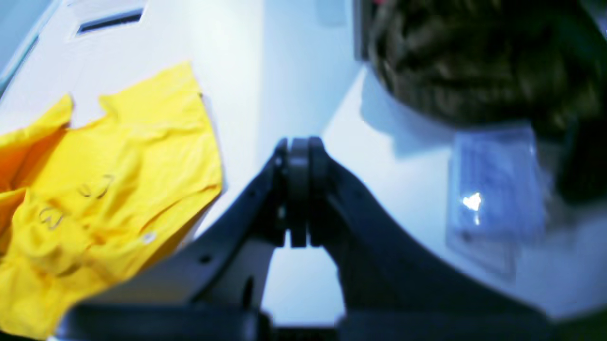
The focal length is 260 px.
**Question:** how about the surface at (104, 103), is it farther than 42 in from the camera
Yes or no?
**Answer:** no

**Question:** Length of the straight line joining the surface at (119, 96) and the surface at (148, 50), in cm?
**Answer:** 12 cm or so.

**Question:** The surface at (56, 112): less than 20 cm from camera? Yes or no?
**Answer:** no

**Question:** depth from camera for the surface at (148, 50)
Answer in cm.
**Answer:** Looks like 52 cm.

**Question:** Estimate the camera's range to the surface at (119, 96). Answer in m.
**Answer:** Roughly 0.47 m.

